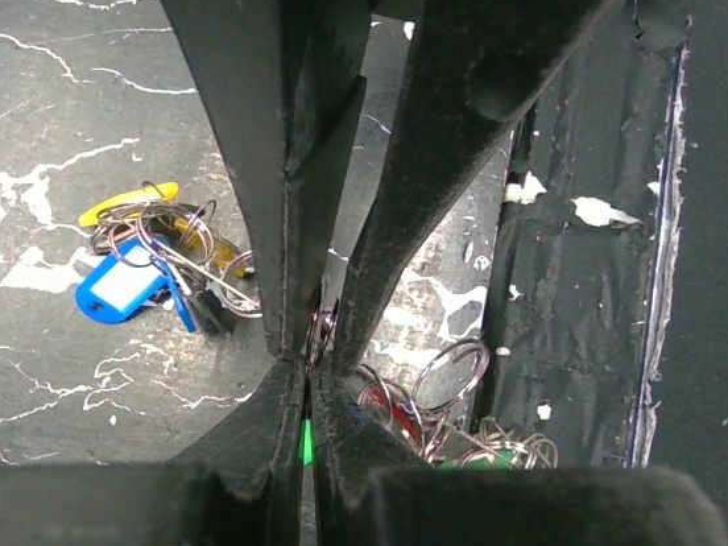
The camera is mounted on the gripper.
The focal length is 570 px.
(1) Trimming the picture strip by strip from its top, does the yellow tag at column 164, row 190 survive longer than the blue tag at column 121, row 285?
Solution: No.
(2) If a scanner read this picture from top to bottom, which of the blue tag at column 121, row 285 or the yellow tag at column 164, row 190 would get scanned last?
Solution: The blue tag.
